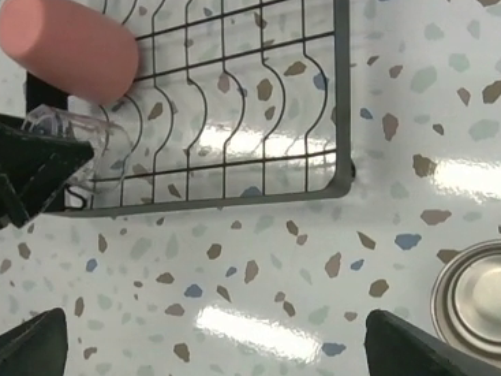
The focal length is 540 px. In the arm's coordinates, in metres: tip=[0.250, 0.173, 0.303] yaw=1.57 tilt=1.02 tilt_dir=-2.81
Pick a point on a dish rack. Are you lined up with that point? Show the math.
Dish rack: at (234, 114)
Going straight down, the gripper lands at: (397, 302)
Gap right in the image ≈ -0.135 m
Gap up in the image ≈ 0.162 m
Image right, in the arm's axes = (cos(yaw), sin(yaw)) = (cos(1.57), sin(1.57)) = (0.001, 1.000)
Image up, in the arm's axes = (-sin(yaw), cos(yaw)) = (-1.000, 0.001)
Move = gap right × image right + gap up × image up = -0.135 × (0.001, 1.000) + 0.162 × (-1.000, 0.001) = (-0.162, -0.135) m
Target = tip + move = (0.250, 0.173) + (-0.162, -0.135) = (0.088, 0.038) m
Distance to move = √((-0.162)² + (-0.135)²) = 0.211 m
Lined up (within 0.02 m)? 0.211 ≥ 0.02, so no
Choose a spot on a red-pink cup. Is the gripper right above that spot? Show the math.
Red-pink cup: at (67, 44)
Going straight down, the gripper lands at: (397, 302)
Gap right in the image ≈ -0.226 m
Gap up in the image ≈ 0.201 m
Image right, in the arm's axes = (cos(yaw), sin(yaw)) = (cos(1.57), sin(1.57)) = (0.001, 1.000)
Image up, in the arm's axes = (-sin(yaw), cos(yaw)) = (-1.000, 0.001)
Move = gap right × image right + gap up × image up = -0.226 × (0.001, 1.000) + 0.201 × (-1.000, 0.001) = (-0.201, -0.226) m
Target = tip + move = (0.250, 0.173) + (-0.201, -0.226) = (0.049, -0.053) m
Distance to move = √((-0.201)² + (-0.226)²) = 0.302 m
Lined up (within 0.02 m)? 0.302 ≥ 0.02, so no
